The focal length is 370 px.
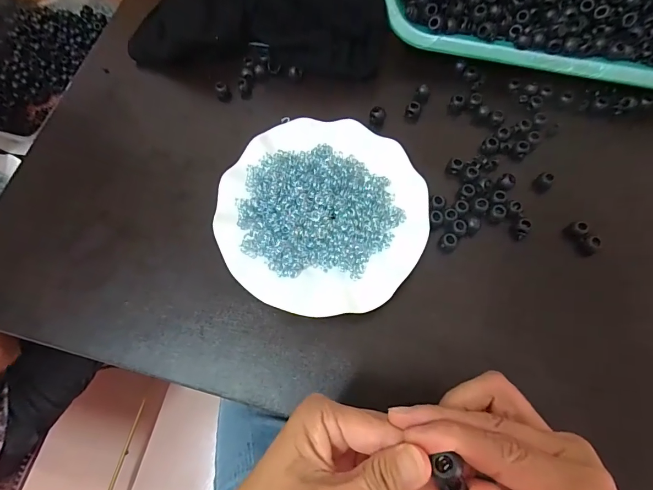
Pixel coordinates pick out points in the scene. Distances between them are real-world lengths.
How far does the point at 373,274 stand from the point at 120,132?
0.300 m

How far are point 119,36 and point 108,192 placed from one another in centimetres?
20.8

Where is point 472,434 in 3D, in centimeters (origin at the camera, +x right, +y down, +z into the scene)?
(7.1, 9.2, 18.0)

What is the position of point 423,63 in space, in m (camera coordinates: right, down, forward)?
(0.105, -0.196, 0.400)

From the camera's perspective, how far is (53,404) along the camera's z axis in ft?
2.053

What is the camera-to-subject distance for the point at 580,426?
0.307 meters

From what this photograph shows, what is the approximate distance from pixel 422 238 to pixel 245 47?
0.897 ft

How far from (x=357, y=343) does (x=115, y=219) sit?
0.830 feet

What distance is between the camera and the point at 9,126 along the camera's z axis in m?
0.631

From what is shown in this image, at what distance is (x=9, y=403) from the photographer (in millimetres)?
572

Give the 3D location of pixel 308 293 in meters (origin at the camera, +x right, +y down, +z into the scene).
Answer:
(-0.015, 0.040, 0.309)

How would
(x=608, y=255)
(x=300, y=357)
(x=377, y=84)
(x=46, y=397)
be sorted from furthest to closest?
(x=46, y=397) > (x=377, y=84) > (x=608, y=255) > (x=300, y=357)

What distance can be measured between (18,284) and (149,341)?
13.5cm

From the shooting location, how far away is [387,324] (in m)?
0.318

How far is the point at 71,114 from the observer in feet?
1.287

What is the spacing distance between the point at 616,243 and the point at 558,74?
17.7 centimetres

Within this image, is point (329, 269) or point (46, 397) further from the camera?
point (46, 397)

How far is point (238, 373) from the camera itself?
1.002 ft

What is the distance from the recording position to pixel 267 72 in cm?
40.4

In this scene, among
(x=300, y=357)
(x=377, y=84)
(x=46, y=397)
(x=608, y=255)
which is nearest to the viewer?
(x=300, y=357)

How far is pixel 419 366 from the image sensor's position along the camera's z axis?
308mm

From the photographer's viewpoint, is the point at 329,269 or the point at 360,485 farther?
the point at 329,269
